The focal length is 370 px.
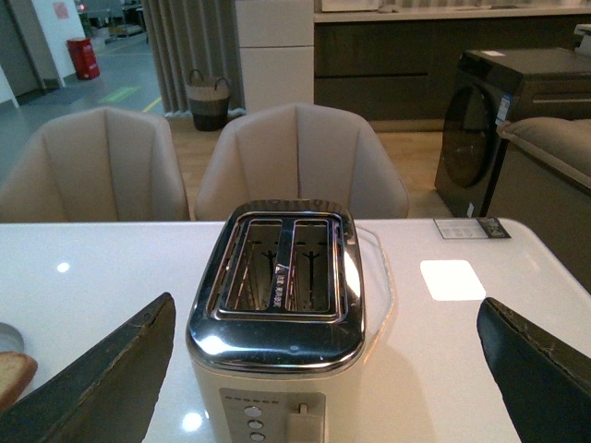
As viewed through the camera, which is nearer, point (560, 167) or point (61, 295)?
point (61, 295)

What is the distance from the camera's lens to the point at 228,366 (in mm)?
276

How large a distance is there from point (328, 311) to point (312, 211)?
0.519 ft

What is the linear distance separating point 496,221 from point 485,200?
1.170 meters

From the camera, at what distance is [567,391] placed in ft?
0.233

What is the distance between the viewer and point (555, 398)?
0.243 feet

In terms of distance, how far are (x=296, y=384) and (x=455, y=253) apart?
51.3cm

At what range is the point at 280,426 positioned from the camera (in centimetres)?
30.5

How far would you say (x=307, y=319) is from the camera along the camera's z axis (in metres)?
0.303

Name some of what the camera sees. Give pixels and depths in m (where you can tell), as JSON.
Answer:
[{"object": "card", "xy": [471, 228], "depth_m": 0.751}, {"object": "toaster", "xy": [277, 313], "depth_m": 0.311}, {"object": "desk", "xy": [444, 351]}]

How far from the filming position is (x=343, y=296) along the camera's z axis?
1.082ft

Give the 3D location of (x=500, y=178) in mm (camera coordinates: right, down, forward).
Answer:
(938, -214, 1667)

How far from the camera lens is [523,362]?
3.24 inches

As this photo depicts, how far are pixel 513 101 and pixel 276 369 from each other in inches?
67.15

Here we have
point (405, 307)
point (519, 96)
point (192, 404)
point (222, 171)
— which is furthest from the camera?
point (519, 96)

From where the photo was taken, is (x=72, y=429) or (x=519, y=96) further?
(x=519, y=96)

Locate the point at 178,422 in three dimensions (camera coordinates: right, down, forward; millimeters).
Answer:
(-137, 232, 429)

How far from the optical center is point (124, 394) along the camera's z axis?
0.075 metres
